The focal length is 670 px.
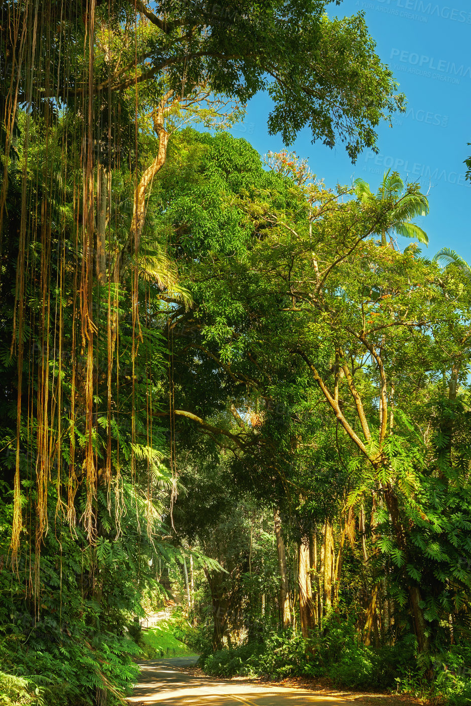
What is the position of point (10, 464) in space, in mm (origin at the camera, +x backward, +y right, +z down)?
(-8522, -2878, 1431)

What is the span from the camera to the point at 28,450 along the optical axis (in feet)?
25.8

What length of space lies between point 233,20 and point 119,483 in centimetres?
576

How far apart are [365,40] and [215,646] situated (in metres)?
23.3

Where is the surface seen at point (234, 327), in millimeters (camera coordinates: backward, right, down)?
(-13945, -18, -522)

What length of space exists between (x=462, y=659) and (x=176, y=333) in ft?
27.6

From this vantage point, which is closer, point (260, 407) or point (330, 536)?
point (260, 407)

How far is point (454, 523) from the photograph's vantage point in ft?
41.9

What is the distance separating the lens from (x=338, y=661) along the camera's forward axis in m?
15.7

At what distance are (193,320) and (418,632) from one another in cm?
758

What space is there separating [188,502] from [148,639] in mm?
21539

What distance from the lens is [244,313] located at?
45.0ft

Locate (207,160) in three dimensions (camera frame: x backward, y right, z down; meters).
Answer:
(-16.74, -0.69, -4.77)

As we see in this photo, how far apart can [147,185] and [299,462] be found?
6750 millimetres

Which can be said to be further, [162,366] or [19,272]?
[162,366]

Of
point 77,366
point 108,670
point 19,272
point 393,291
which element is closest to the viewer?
point 19,272

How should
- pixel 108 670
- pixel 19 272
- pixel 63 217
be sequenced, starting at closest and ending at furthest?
1. pixel 19 272
2. pixel 63 217
3. pixel 108 670

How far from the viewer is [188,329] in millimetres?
14618

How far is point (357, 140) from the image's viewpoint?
9.65 m

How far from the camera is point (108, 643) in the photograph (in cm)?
1012

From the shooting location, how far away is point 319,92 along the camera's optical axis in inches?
367

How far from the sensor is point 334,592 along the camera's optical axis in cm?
1712

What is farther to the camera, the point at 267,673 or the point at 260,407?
the point at 267,673
